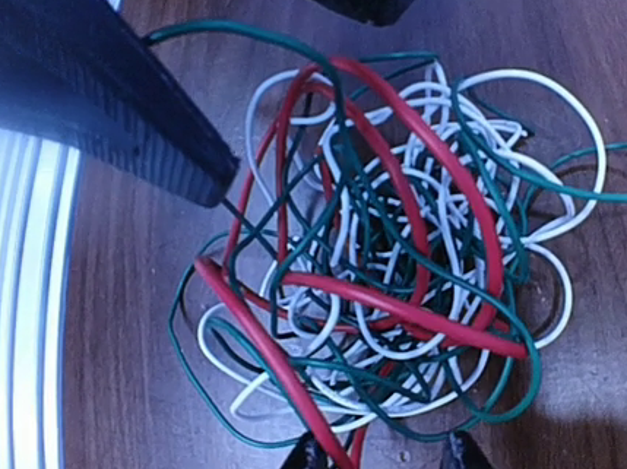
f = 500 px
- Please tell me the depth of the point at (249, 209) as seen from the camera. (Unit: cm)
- 19.5 cm.
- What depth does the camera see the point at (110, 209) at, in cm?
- 22.8 cm.
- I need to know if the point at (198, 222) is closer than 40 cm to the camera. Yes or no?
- Yes.
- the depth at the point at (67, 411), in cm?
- 21.1 cm.
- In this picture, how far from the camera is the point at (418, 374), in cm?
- 14.0 cm.
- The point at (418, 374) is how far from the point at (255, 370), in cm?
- 6.5 cm.
